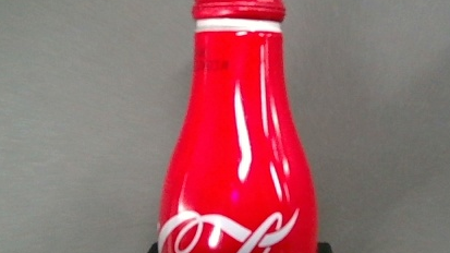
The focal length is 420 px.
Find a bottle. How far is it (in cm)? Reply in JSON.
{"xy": [239, 212], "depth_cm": 10.9}
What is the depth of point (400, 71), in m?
0.206
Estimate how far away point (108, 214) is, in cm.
20.7
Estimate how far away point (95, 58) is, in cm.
19.8
